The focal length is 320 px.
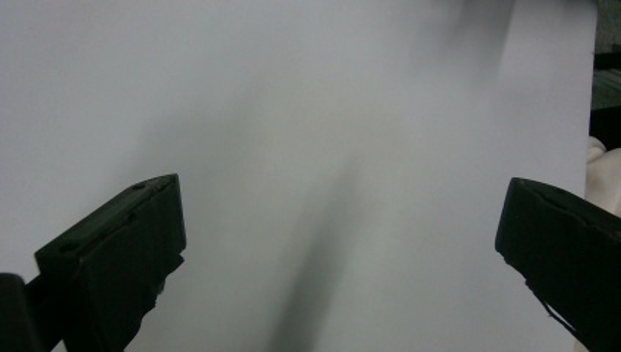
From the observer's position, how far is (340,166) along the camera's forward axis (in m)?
0.19

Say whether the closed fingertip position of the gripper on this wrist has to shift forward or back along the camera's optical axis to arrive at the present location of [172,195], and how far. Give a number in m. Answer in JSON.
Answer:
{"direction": "back", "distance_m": 0.031}

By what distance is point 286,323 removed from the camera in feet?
0.52

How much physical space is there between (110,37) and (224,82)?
3.03 inches

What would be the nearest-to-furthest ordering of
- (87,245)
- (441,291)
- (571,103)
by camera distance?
(87,245), (441,291), (571,103)

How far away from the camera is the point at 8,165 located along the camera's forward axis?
0.540ft

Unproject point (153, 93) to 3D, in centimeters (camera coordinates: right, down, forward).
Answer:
(-9.5, -5.0, 19.0)

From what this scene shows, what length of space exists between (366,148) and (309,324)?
10.6cm

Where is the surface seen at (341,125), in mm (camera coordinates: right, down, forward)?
(20, -32, 202)

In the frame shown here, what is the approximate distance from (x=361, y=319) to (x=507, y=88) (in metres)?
0.19

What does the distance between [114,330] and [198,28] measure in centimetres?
19.9

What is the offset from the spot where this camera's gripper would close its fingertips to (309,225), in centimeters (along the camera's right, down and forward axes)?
(-1.0, 2.0, 6.4)

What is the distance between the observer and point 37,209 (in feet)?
0.52

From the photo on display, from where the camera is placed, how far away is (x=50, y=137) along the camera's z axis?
6.79 inches

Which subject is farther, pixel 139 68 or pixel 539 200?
pixel 139 68

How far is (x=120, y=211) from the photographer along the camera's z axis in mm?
68

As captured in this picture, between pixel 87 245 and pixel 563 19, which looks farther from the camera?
pixel 563 19

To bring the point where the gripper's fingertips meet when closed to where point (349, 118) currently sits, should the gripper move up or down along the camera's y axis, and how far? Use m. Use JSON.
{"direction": "up", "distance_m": 0.045}

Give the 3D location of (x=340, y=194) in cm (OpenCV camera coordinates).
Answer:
(1.7, 1.0, 18.6)

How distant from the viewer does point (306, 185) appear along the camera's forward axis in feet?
0.61

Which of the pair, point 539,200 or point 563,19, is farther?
point 563,19

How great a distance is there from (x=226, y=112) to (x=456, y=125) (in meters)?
0.15

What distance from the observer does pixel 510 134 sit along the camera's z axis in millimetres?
218

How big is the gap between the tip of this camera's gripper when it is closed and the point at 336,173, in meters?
0.08

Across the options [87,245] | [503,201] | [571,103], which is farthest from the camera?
[571,103]

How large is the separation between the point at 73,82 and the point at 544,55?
331mm

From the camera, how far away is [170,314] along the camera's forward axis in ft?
0.50
